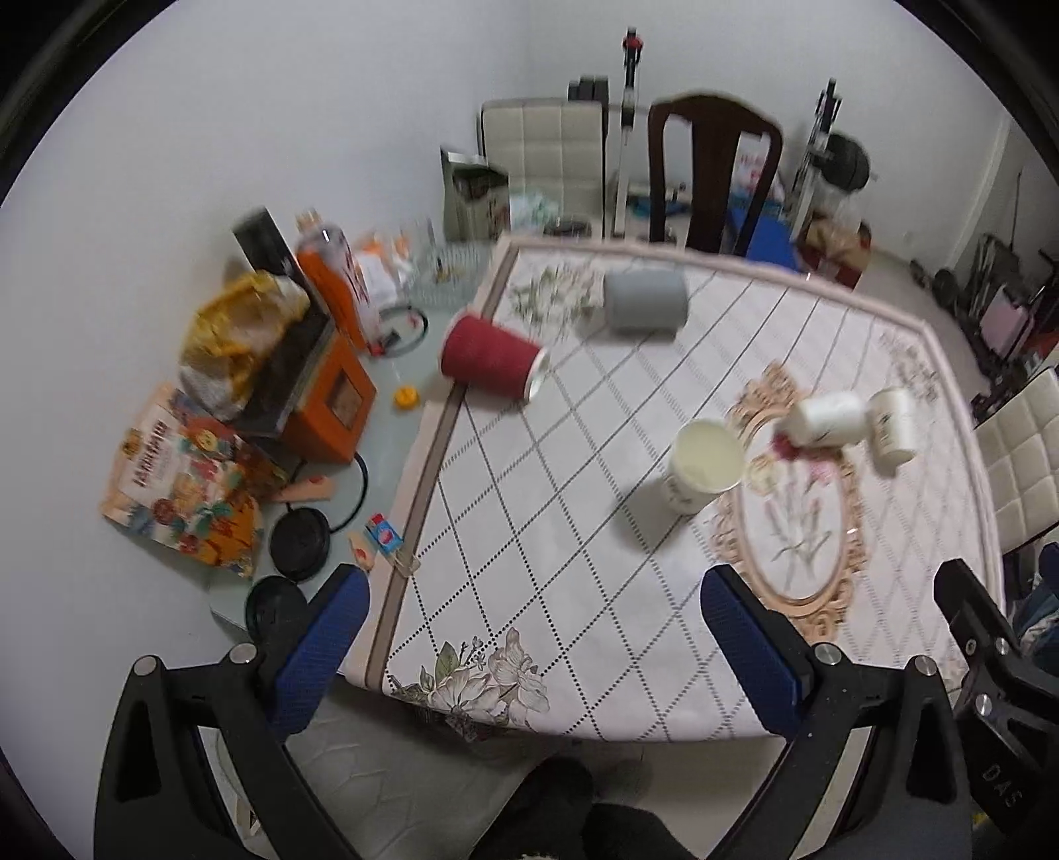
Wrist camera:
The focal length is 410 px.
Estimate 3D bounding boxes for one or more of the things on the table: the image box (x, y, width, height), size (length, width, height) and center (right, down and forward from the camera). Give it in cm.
- white paper cup: [662, 419, 83, 96], [6.9, 6.9, 9.1], [16.4, 4.6, 37.5] cm
- white paper cup: [781, 392, 87, 55], [10.2, 5.1, 6.9], [36.3, -1.0, 40.3] cm
- red paper cup: [439, 312, 110, 89], [11.6, 6.5, 8.3], [-3.8, -7.1, 47.1] cm

